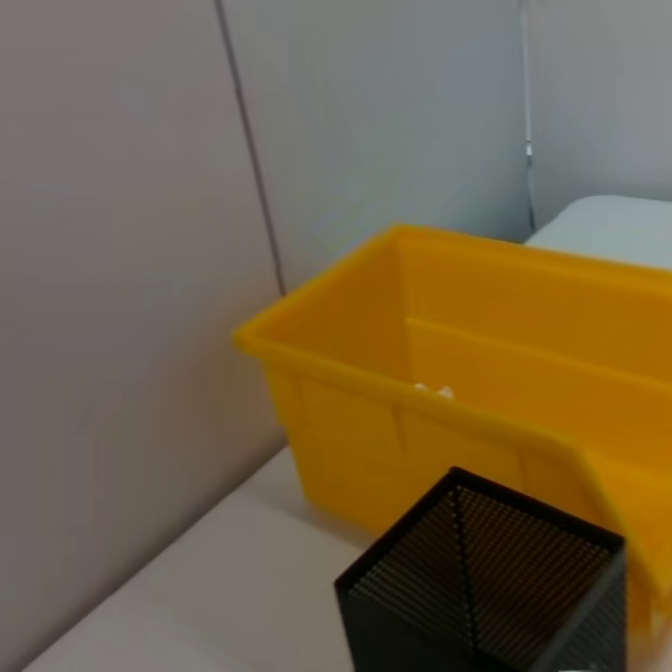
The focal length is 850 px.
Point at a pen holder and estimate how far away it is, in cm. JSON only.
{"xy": [490, 588], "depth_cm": 34.6}
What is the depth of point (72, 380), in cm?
40.7
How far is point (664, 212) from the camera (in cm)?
75.5
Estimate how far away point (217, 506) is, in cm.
49.7
